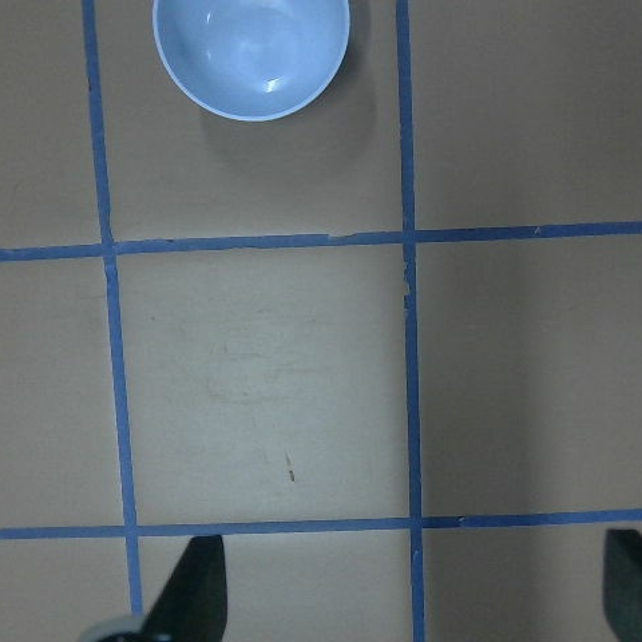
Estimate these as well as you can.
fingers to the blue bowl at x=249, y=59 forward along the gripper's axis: 35 cm
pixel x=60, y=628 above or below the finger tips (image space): below
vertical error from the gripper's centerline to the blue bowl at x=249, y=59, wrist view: up: 22 cm
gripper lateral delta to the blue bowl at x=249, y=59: left: 10 cm
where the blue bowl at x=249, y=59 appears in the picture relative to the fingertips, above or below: above
